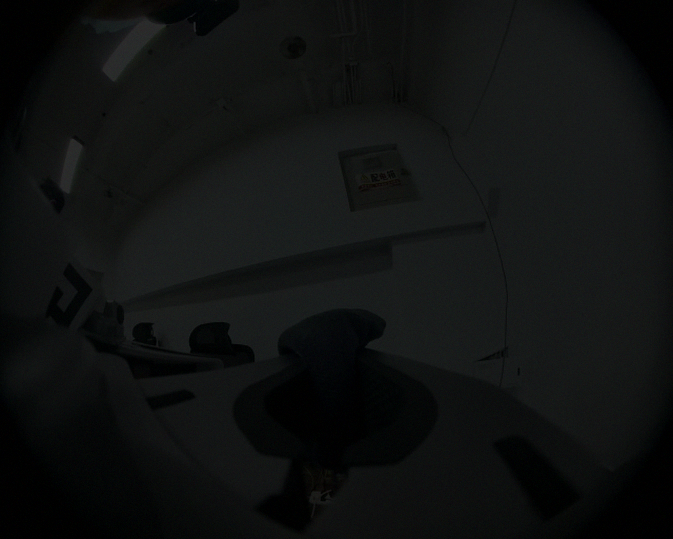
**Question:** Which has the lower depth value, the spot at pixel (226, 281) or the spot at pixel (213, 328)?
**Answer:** the spot at pixel (213, 328)

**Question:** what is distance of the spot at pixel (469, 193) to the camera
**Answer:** about 852 millimetres

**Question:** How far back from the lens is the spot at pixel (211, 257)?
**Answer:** about 995 millimetres

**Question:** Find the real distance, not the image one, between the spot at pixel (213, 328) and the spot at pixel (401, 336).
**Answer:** about 1085 millimetres

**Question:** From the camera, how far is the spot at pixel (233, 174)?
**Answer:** about 1176 millimetres

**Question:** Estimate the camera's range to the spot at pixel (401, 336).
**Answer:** about 871 millimetres

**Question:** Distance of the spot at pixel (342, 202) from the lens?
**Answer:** about 941 millimetres

